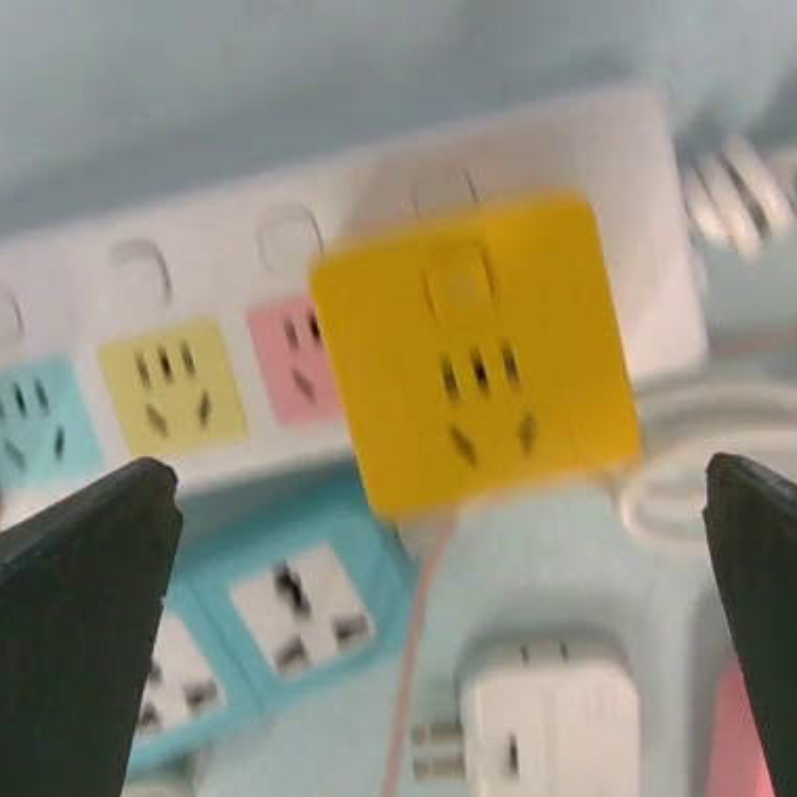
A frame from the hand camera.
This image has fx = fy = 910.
With the camera unmoved, the horizontal direction the white power strip must move in to be centred is right.
To place the white power strip at the yellow cube adapter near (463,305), the robot would have to move it horizontally to the right in the image.
